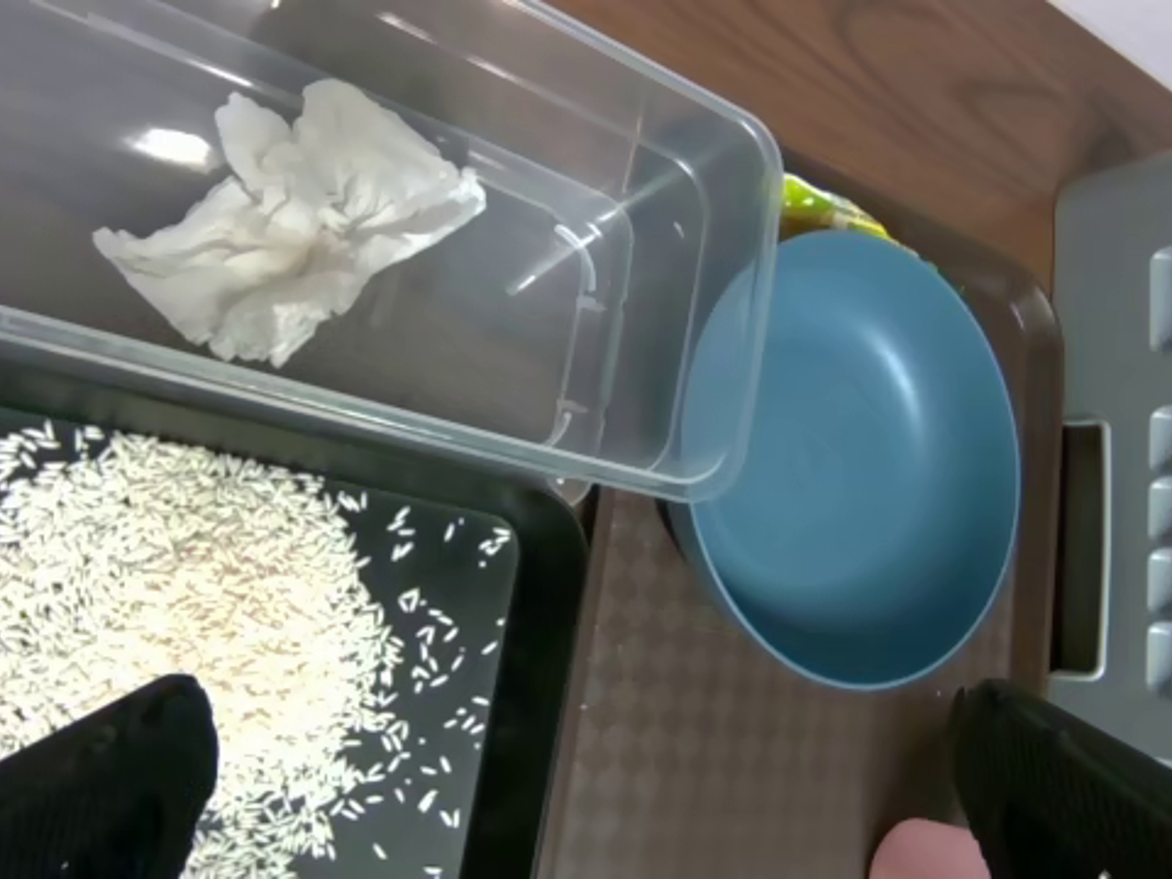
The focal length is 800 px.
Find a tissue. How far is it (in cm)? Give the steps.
Pixel: (286, 216)
Opposite edges: (179, 330), (394, 116)
Size in pixels = √((394 - 179)² + (330 - 116)²) = 303 px
True size ≈ 10.1 cm
Depth = focal length × true size / size in pixels = 800 × 10.1 / 303 = 26.7 cm
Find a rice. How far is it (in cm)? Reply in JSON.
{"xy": [140, 614], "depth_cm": 25.7}
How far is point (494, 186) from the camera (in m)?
0.325
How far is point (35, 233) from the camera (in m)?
0.253
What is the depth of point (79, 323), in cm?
25.6
